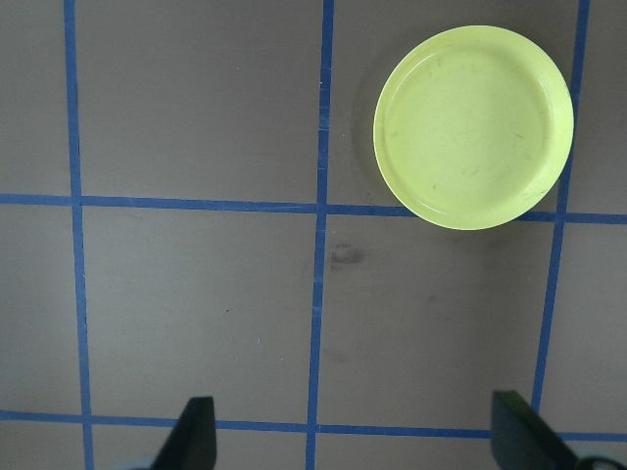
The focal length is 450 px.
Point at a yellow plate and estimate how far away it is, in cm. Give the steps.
Position in the image: (473, 117)
Opposite edges: (473, 25), (473, 228)
Size in pixels = 228 - 25 = 203 px
Physical size ≈ 18.5 cm
Depth = focal length × physical size / size in pixels = 450 × 18.5 / 203 = 41.0 cm
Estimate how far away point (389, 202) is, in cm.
45.0
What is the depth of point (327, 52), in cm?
42.6
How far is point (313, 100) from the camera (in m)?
0.434
